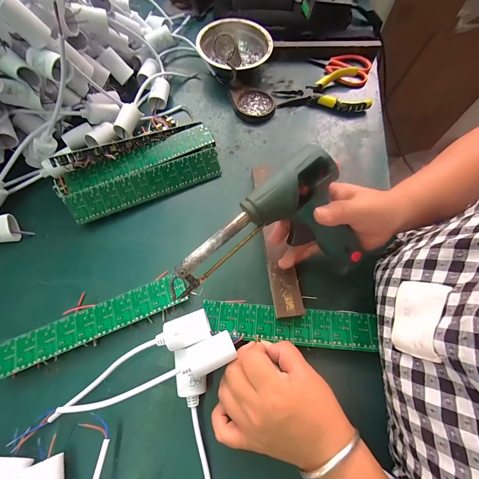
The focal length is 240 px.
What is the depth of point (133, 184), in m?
0.33
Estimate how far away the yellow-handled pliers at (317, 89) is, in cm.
41.2
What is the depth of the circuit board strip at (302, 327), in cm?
26.8
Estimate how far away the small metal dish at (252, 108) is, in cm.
41.0
